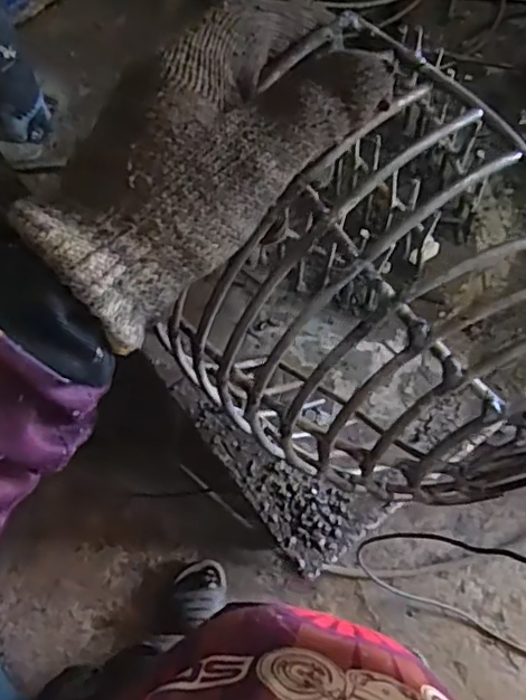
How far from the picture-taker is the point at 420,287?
24.0 cm

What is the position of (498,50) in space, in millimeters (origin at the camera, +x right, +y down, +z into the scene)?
(213, -270, 572)

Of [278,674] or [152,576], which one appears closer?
[278,674]

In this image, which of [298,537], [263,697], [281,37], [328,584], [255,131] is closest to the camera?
[255,131]

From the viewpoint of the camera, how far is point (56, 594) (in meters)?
1.257

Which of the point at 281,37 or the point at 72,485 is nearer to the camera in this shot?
the point at 281,37

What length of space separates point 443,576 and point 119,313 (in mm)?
1183

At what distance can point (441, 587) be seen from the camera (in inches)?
49.32

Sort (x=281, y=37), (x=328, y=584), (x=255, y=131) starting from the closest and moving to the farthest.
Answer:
(x=255, y=131) → (x=281, y=37) → (x=328, y=584)

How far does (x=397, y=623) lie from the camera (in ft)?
4.055

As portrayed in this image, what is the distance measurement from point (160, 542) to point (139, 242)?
1.201 metres

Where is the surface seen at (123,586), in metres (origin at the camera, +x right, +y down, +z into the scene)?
(-0.267, 0.451, 1.267)

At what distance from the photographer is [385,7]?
567 mm

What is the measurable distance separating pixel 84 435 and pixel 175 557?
3.449 ft

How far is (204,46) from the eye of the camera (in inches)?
9.18

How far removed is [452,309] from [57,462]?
0.319 metres

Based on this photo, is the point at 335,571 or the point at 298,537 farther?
the point at 335,571

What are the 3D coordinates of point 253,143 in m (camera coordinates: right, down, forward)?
(-0.003, -0.074, 0.227)

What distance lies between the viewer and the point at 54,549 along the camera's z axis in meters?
1.335

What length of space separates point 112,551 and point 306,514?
991 mm

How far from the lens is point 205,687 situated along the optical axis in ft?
0.998

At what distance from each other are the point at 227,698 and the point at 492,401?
0.570ft

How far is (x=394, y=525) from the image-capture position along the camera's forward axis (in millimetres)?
1236
